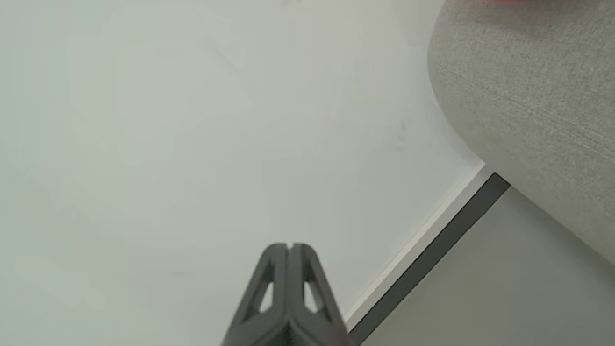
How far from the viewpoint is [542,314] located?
0.54 metres

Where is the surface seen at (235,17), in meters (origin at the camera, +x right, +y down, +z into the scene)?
(-0.086, -0.182, 0.532)

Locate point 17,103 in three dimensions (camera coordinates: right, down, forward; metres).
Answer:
(-0.358, -0.086, 0.528)

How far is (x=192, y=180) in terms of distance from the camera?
0.60 m

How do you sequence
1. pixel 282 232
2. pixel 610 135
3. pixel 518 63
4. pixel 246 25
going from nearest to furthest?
pixel 610 135 < pixel 518 63 < pixel 246 25 < pixel 282 232

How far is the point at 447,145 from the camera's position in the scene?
651mm

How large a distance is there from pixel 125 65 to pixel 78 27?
2.45 inches

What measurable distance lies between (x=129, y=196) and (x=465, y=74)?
462 mm

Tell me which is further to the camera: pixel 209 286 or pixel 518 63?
pixel 209 286

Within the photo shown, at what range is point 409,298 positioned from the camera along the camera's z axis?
75.3cm

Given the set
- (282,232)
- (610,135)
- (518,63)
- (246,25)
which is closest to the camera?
(610,135)

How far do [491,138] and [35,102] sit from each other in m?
0.52

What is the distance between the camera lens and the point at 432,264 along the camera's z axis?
736 mm

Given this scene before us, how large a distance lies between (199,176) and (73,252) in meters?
0.23

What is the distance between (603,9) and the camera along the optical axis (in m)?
0.24

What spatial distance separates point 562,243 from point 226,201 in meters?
0.47

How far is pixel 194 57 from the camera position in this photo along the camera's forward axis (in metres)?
0.54

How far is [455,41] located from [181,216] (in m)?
0.43

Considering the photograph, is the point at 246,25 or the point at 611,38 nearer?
the point at 611,38

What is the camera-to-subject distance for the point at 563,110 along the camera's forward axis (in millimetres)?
255

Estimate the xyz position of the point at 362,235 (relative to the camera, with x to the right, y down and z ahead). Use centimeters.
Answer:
(8.9, 10.1, 69.2)

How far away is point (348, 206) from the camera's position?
0.67 m
